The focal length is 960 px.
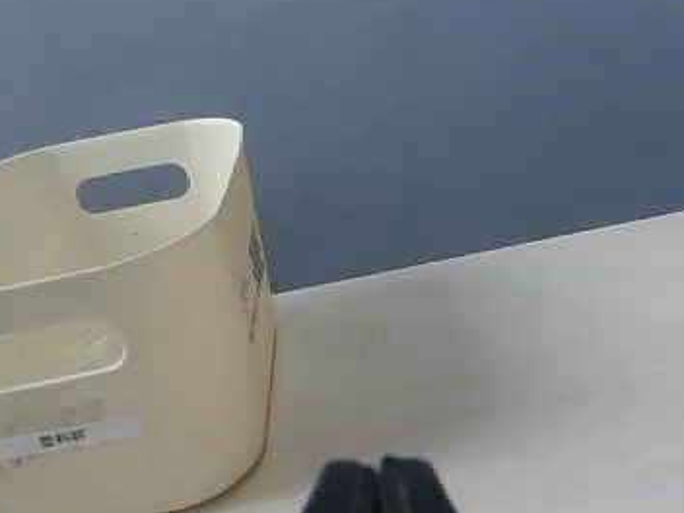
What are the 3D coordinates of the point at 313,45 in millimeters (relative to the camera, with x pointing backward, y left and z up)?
(-934, 27, 204)

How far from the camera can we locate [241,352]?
1.610 feet

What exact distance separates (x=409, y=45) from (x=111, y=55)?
286 millimetres

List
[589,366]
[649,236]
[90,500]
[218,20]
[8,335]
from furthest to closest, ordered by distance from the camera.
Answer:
[218,20] → [649,236] → [589,366] → [90,500] → [8,335]

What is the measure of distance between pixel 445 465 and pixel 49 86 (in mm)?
642

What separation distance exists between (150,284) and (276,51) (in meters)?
0.554

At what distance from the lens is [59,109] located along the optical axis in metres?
0.959

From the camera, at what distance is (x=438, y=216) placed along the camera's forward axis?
100.3 centimetres

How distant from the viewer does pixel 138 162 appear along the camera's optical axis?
64.5cm

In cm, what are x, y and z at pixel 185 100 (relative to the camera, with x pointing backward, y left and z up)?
(-95.6, 15.4, 15.4)

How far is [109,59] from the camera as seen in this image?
94.0 centimetres

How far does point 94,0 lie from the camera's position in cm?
91.9

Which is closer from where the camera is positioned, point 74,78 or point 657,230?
point 657,230

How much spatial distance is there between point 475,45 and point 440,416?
20.43 inches

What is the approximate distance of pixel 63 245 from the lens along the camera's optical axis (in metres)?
0.657

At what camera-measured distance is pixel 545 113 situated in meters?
0.958

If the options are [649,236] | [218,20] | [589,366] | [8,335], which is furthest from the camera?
[218,20]

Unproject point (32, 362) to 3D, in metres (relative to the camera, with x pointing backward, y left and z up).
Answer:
(-0.629, 0.199, -0.069)

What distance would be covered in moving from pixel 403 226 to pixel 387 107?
0.128m

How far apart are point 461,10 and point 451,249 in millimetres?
248

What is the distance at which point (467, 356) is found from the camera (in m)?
0.562

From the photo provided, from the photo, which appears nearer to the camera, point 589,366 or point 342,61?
point 589,366

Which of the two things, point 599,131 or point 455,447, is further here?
point 599,131
